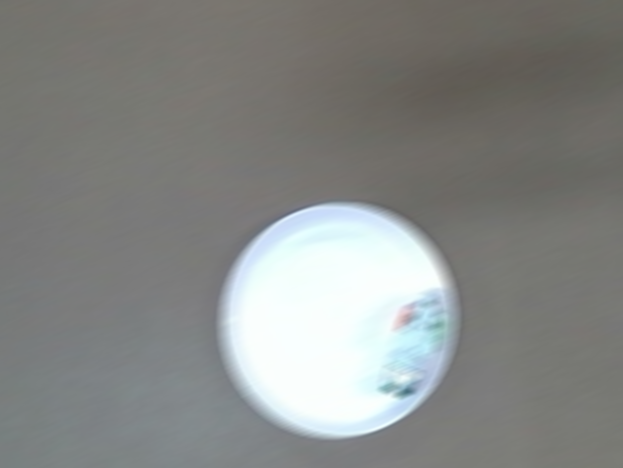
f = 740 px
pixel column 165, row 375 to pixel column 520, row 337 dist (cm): 29
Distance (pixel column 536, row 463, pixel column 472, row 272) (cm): 16
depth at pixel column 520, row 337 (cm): 60
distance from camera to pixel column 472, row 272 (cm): 61
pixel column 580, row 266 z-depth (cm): 60
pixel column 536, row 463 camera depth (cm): 59
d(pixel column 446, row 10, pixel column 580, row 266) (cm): 25
